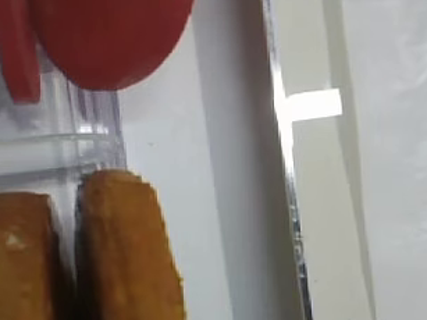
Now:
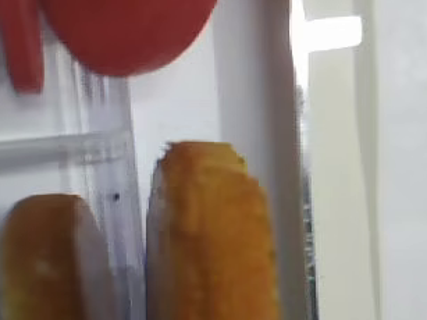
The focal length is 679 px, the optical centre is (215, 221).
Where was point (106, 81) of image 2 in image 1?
[98, 102]
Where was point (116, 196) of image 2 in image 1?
hidden
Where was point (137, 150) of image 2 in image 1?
[127, 164]
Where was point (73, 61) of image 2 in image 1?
[67, 85]
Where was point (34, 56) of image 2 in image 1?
[27, 64]
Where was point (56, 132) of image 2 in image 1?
[53, 151]
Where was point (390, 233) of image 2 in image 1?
[376, 238]
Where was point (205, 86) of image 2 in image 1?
[191, 106]
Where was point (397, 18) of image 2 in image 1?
[367, 38]
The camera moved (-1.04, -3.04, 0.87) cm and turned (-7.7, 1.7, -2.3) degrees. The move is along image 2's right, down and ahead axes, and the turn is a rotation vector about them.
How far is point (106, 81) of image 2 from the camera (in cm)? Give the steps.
Same point in image 1: (98, 102)
Lens distortion: small
With the camera's turn undone = (98, 102) rotated by (7.7, -1.7, 2.3) degrees = (80, -1)
Shift in y = -1 − 81 = -82 px
Pixels from centre = -1 − 221 = -222 px
Depth = (focal length × move down − pixels from centre × move ahead) ÷ shift = (679 × (-3.04) − (-222) × 0.87) ÷ (-82) = (-2064.16 − (-193.14)) ÷ (-82) = -1871.02 ÷ (-82) = 22.8 cm
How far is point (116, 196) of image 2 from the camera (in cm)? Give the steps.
Same point in image 1: hidden, so can't triangulate
Depth ≈ 23.6 cm
